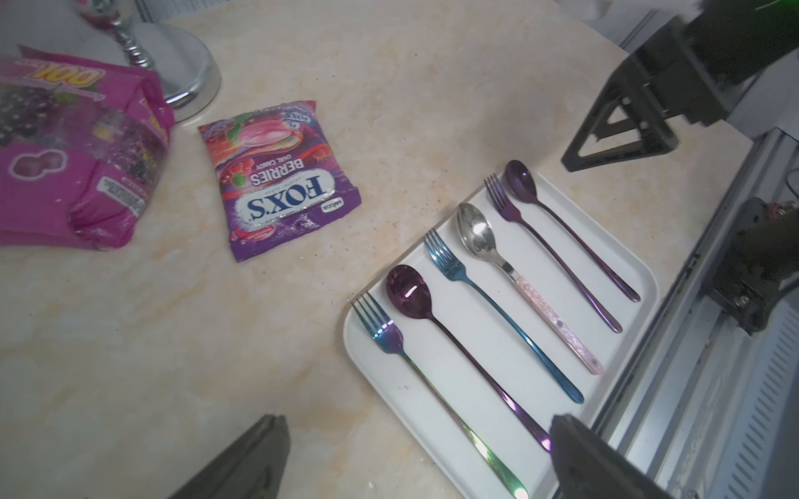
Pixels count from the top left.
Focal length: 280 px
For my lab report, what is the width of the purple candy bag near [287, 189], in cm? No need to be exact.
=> 11
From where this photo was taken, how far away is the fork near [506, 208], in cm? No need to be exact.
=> 33
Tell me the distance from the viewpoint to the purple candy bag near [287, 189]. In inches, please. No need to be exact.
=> 11
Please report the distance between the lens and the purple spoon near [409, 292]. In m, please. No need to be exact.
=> 0.25
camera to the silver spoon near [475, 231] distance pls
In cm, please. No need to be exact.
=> 29
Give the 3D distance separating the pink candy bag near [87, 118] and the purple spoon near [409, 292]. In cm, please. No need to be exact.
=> 29
